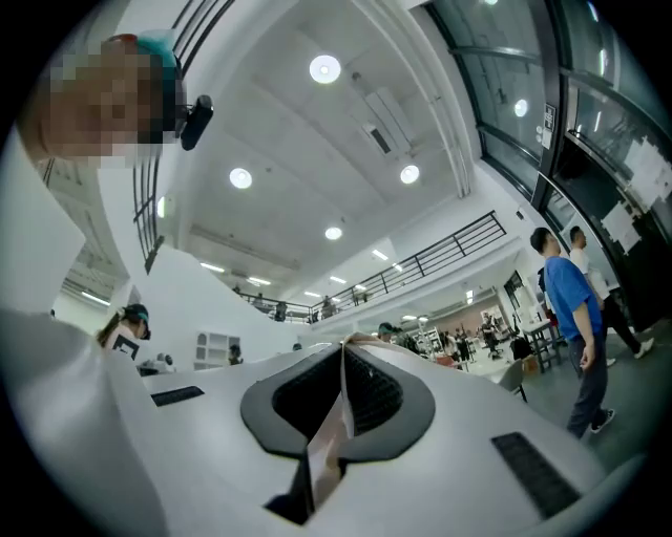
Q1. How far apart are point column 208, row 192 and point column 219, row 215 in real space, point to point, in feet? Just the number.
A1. 3.2

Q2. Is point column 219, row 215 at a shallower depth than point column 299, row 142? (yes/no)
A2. No

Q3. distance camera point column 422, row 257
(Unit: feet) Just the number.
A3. 14.7

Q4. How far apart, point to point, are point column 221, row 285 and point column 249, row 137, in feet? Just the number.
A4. 12.4

